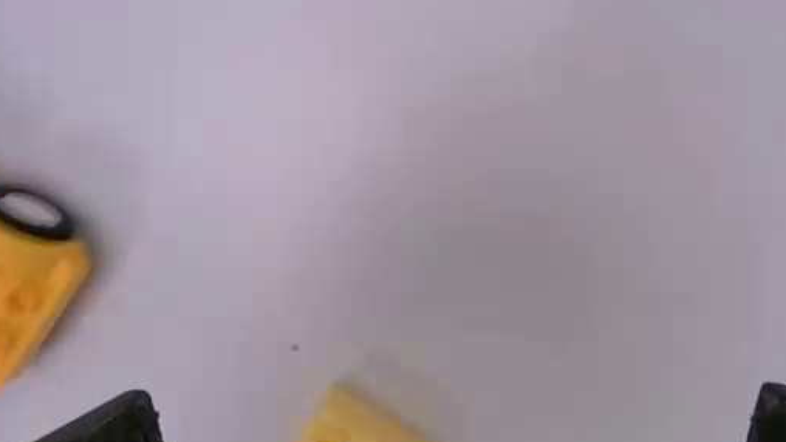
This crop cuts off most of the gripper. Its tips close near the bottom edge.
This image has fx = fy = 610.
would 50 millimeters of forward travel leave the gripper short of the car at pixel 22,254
Yes

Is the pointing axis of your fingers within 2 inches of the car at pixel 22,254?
No

